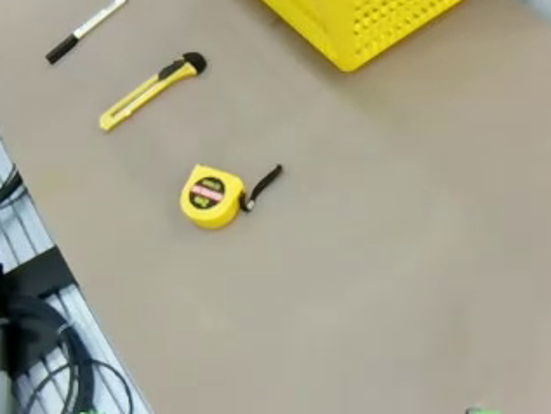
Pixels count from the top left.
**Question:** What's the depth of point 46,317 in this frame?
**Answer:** 76.8 centimetres

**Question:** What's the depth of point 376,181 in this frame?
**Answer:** 61.9 centimetres

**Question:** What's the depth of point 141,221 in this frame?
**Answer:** 65.4 centimetres

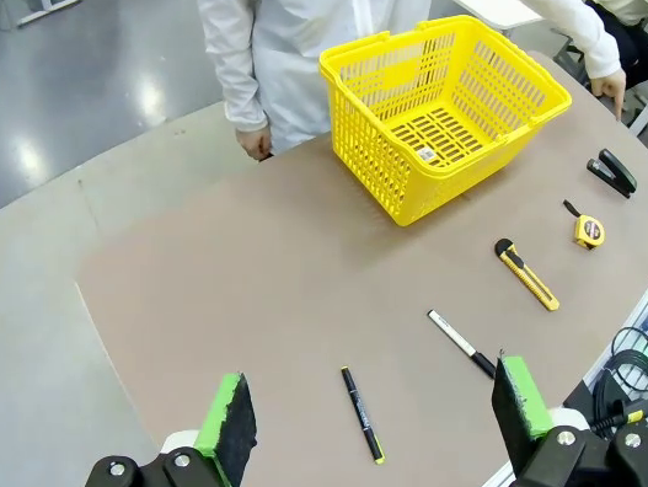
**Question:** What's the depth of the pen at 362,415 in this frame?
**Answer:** 53.7 centimetres

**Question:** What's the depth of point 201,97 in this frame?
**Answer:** 203.0 centimetres

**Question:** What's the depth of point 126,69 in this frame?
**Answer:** 210.0 centimetres

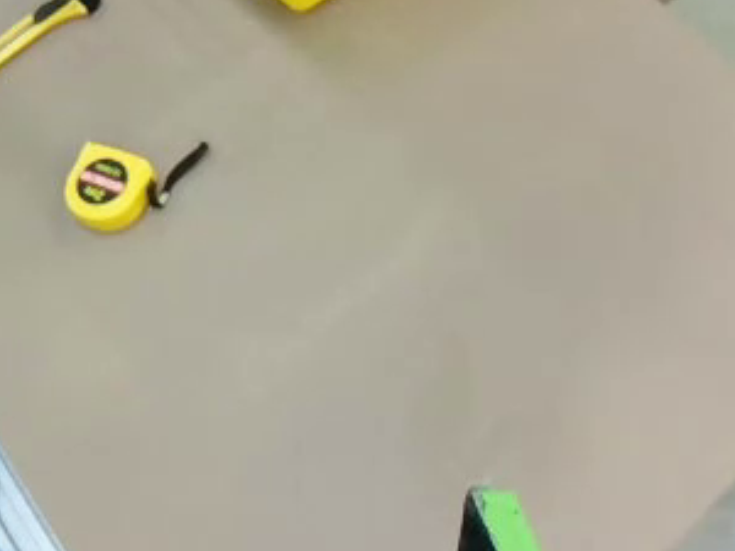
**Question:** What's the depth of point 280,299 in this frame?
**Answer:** 58.5 centimetres

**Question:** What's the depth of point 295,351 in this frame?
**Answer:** 57.2 centimetres

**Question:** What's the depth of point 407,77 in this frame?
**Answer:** 64.8 centimetres

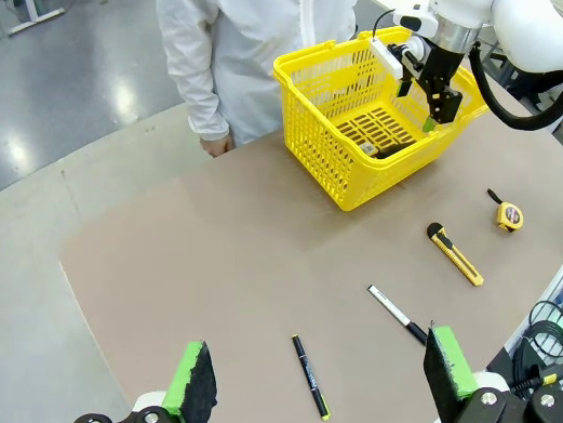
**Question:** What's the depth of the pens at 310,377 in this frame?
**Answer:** 53.0 centimetres

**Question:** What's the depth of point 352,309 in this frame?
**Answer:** 59.9 centimetres

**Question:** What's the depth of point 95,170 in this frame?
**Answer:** 174.4 centimetres

